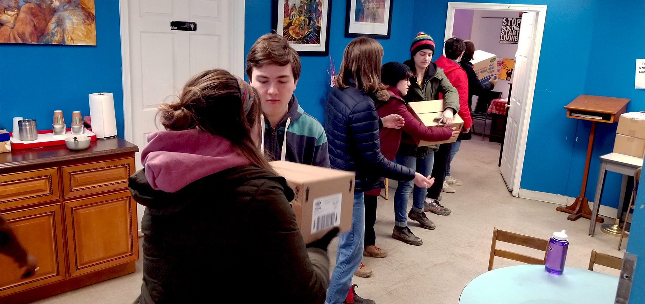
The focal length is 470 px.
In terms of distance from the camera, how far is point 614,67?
457cm

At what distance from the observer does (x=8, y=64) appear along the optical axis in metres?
2.88

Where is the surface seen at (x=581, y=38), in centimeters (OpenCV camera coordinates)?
(261, -115, 468)

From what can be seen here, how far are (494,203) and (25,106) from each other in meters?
4.32

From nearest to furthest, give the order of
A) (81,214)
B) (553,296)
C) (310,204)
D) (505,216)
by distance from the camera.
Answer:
(310,204) → (553,296) → (81,214) → (505,216)

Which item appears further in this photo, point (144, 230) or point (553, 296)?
point (553, 296)

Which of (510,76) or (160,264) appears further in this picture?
(510,76)

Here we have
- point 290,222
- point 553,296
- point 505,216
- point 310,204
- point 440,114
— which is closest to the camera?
point 290,222

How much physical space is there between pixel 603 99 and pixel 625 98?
0.20m

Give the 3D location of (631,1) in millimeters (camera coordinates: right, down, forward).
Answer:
(2944, -1430, 4426)

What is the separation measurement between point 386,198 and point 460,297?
3.26m

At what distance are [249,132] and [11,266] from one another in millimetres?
2326

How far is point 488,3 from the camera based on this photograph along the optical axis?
511 cm

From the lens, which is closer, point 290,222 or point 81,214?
point 290,222

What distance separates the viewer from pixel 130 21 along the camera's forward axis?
10.8 ft

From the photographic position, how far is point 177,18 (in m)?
3.55

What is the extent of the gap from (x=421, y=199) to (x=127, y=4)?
283 cm

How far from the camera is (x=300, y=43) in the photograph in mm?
4328

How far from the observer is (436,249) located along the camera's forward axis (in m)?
3.79

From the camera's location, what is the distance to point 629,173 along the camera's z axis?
3.98 metres

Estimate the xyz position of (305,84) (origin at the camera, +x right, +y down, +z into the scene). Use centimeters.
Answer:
(-16, -65, 446)

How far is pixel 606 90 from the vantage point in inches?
183

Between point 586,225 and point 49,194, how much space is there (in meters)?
4.53
